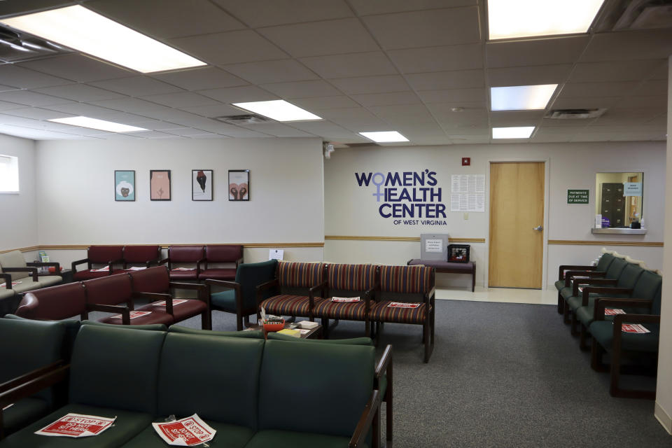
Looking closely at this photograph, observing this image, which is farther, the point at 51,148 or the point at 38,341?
the point at 51,148

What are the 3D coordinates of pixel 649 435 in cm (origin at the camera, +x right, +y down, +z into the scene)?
(218, 147, 301)

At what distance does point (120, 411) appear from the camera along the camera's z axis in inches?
98.2

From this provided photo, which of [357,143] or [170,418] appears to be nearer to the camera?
[170,418]

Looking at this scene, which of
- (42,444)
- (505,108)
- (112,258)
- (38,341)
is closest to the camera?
(42,444)

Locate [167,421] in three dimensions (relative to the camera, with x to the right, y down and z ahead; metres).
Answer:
(-0.92, 1.08, 2.36)

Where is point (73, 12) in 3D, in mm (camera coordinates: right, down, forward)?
(-1505, -1211, 2490)

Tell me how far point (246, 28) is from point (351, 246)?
21.3 ft

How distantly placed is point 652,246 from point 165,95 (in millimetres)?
8076

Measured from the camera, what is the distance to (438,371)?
420cm

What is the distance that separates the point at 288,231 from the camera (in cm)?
746

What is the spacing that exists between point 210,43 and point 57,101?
272cm

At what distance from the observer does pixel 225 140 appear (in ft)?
24.5

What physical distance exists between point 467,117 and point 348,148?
12.0 ft

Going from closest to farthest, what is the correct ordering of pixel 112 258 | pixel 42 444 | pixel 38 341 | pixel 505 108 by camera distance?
pixel 42 444, pixel 38 341, pixel 505 108, pixel 112 258

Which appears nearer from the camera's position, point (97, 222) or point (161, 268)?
point (161, 268)

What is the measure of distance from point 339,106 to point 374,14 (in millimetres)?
2373

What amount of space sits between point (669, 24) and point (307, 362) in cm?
278

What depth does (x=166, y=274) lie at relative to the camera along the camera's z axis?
5629 mm

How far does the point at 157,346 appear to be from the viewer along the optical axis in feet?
8.31

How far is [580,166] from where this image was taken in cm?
770

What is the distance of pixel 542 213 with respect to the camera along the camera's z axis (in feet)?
25.9

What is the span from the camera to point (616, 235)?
25.1 ft
